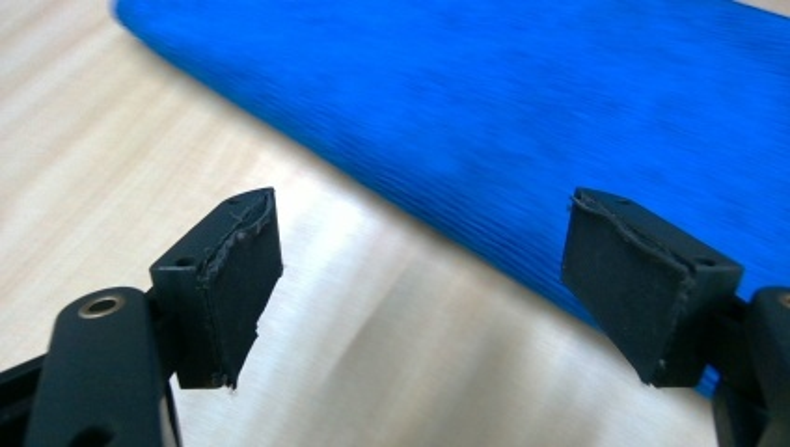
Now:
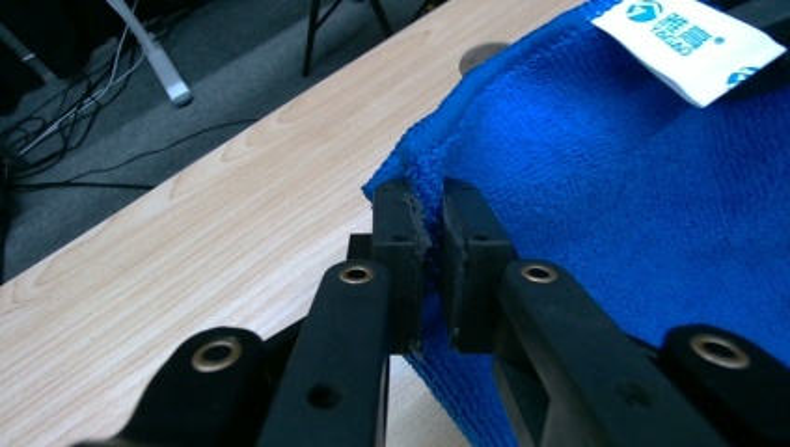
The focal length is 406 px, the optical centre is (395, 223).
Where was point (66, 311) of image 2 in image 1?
out of view
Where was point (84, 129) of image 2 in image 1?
out of view
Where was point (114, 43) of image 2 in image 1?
out of view
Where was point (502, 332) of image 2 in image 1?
on the gripper
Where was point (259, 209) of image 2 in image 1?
out of view
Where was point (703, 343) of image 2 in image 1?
on the gripper
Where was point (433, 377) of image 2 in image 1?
on the gripper
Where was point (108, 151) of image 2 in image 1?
out of view
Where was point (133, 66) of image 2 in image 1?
out of view
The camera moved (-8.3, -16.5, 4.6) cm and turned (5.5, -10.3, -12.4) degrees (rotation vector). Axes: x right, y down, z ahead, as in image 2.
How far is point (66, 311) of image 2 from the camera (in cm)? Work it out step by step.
Same point in image 1: out of view, so can't triangulate
Depth: about 23.1 cm
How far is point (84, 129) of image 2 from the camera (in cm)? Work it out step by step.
Same point in image 1: out of view, so can't triangulate
Depth: about 140.6 cm
